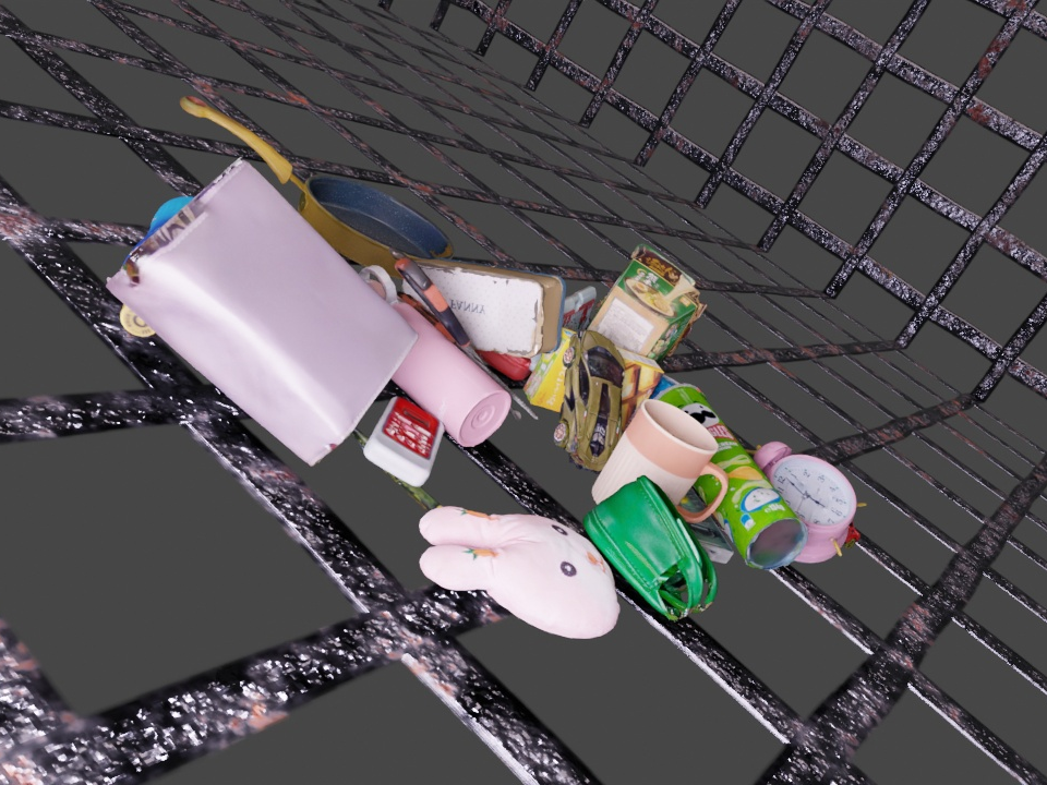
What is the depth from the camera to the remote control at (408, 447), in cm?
84.0
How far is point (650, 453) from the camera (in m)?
0.928
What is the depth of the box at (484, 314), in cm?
105.7
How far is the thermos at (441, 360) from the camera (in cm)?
94.9
